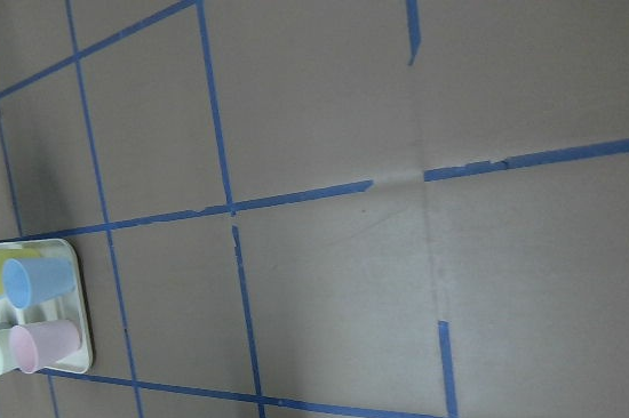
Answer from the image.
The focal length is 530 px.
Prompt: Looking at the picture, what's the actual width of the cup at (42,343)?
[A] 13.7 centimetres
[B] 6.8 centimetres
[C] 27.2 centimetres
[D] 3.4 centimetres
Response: [B] 6.8 centimetres

